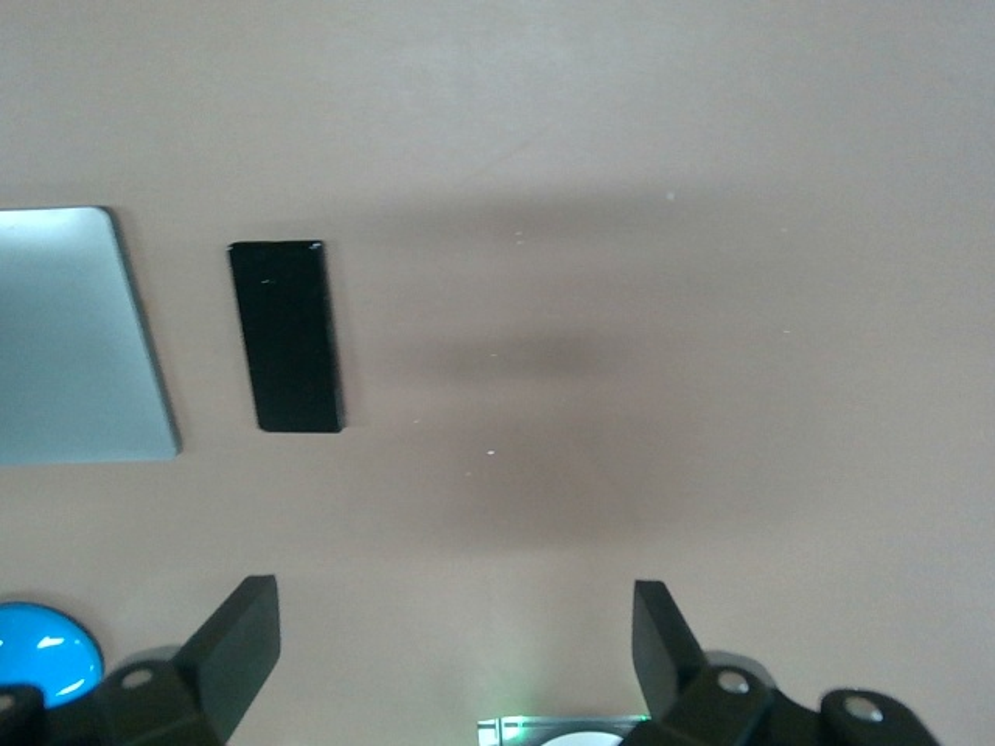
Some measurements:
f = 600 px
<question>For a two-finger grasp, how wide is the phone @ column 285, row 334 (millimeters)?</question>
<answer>The phone @ column 285, row 334: about 73 mm.</answer>
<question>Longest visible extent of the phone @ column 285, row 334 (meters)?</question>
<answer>close to 0.158 m</answer>
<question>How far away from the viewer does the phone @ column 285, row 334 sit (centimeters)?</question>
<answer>Close to 46.9 cm.</answer>
